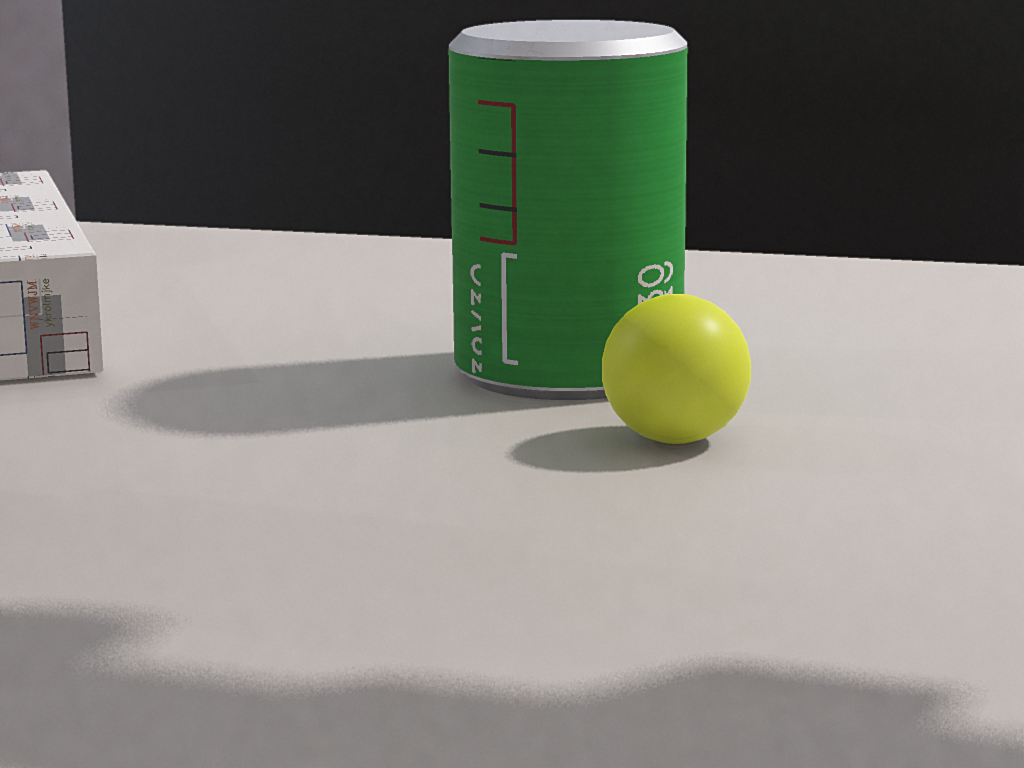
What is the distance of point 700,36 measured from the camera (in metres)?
1.183

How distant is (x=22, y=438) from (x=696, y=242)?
644 millimetres

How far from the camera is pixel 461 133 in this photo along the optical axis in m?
0.656

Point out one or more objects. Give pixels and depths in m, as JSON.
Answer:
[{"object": "can", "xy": [562, 195], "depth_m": 0.641}]

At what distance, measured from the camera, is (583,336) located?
652 millimetres

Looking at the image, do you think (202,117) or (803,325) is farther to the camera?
(202,117)

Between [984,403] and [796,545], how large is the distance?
14.7 cm

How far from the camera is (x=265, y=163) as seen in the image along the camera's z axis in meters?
1.274

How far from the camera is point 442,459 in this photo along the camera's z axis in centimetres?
60.3

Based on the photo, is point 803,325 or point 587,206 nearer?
point 587,206

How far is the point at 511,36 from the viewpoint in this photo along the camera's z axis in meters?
0.649

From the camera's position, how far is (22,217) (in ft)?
2.440

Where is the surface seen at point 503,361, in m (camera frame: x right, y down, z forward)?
(-0.003, -0.007, 0.661)

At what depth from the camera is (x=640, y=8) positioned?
46.78 inches

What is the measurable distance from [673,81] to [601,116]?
0.029 metres

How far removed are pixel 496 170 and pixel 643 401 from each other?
0.095 m

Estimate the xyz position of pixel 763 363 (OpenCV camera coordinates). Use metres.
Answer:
(0.083, -0.007, 0.702)

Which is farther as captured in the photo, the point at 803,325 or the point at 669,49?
the point at 803,325
